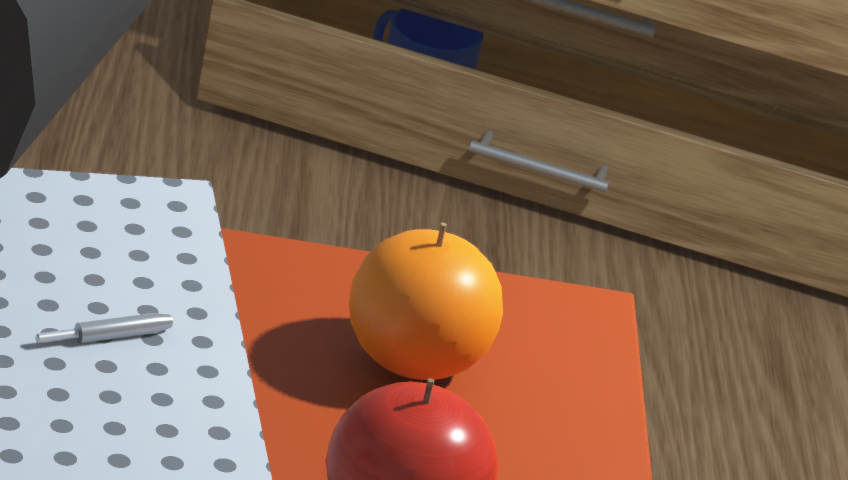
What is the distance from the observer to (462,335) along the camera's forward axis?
1185 millimetres

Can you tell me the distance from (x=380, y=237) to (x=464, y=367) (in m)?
1.464

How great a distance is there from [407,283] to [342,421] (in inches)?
3.74

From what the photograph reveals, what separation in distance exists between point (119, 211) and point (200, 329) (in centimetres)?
9.1

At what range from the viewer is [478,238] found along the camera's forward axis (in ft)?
8.829

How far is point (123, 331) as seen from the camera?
119.4 centimetres

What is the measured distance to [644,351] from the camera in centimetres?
258.3

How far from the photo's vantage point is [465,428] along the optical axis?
1094mm

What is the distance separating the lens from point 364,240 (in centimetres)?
265.2

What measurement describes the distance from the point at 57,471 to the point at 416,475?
0.462 feet

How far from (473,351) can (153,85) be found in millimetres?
1660

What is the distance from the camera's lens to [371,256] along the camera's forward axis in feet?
3.936

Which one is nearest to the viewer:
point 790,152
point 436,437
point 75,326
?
point 436,437

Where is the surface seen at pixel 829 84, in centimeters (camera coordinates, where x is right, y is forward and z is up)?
(36.7, 267.2, 14.1)

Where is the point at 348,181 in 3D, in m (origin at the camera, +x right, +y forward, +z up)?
(-0.070, 2.734, 0.054)

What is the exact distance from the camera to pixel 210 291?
124.0 centimetres

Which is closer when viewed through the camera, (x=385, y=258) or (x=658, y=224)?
(x=385, y=258)

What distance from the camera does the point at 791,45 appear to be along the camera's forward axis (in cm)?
249.5

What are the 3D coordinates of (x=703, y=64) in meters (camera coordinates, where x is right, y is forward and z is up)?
(0.255, 2.697, 0.160)

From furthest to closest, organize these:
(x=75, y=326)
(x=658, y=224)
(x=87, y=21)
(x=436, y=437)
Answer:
(x=658, y=224)
(x=75, y=326)
(x=436, y=437)
(x=87, y=21)

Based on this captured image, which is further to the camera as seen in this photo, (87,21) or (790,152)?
(790,152)
